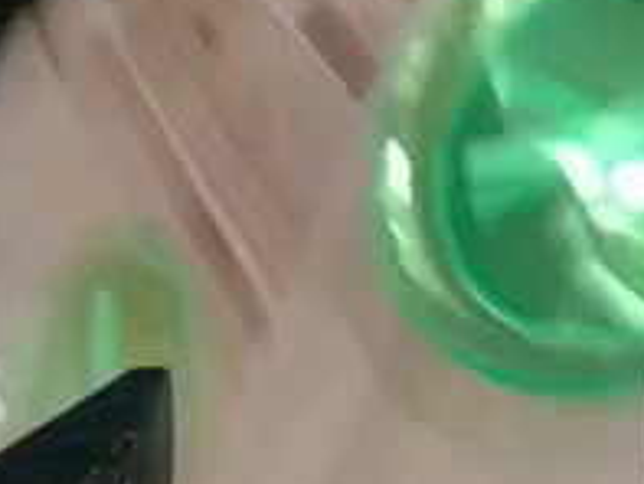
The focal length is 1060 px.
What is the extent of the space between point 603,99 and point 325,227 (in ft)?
0.364

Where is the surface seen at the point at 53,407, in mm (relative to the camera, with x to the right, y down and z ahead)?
(-135, 83, 531)

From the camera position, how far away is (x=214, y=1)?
1.786 ft

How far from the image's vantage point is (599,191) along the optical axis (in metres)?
0.309

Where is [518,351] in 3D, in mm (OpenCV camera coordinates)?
(57, 32, 309)

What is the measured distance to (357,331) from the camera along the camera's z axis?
0.357 m

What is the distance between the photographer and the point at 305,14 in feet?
1.620

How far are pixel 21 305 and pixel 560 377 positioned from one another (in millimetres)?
364

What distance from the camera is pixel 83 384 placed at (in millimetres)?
520

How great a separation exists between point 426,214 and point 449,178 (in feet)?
0.045

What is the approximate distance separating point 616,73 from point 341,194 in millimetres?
108

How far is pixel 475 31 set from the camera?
34.8 centimetres

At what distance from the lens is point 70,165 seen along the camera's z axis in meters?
0.589

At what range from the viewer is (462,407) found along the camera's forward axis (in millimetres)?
322

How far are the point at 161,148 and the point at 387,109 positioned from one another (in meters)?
0.205

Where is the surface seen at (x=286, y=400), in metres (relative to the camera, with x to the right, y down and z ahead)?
(-0.013, 0.055, 0.370)

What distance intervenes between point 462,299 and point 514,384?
3.4cm

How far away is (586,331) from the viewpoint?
0.299 meters
